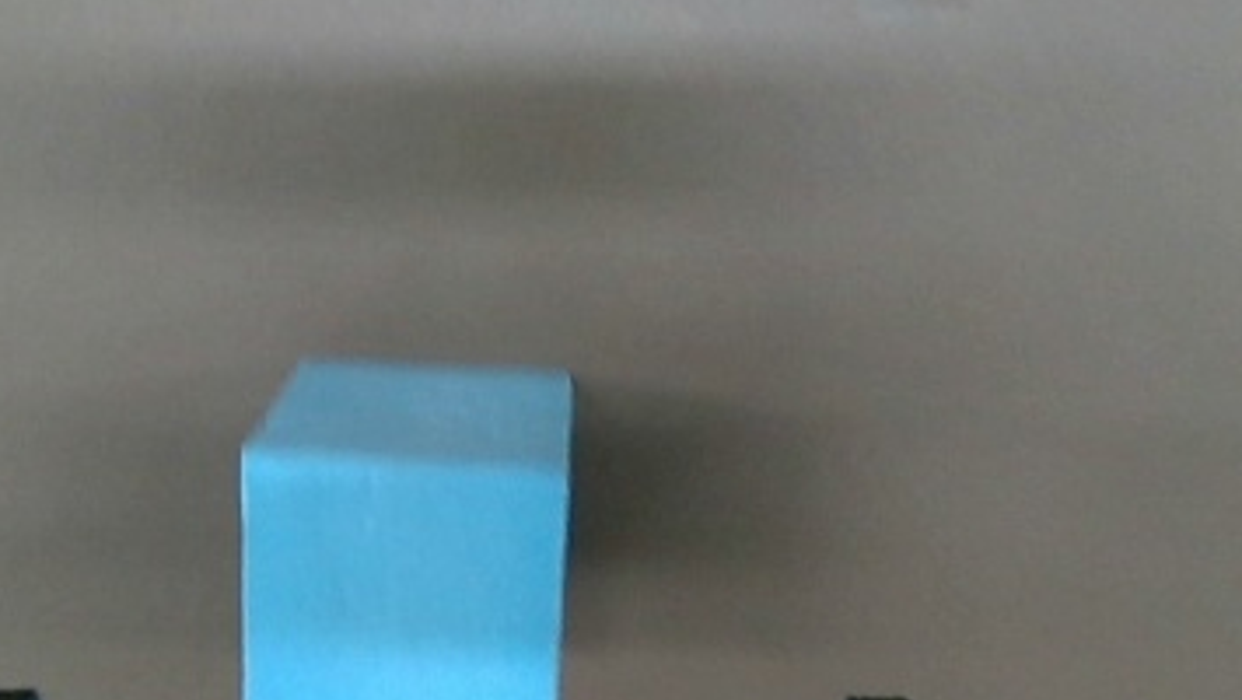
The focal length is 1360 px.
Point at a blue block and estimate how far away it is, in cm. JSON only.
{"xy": [400, 484], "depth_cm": 23.6}
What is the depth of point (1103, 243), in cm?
29.3
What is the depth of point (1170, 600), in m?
0.310
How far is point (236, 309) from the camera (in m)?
0.303
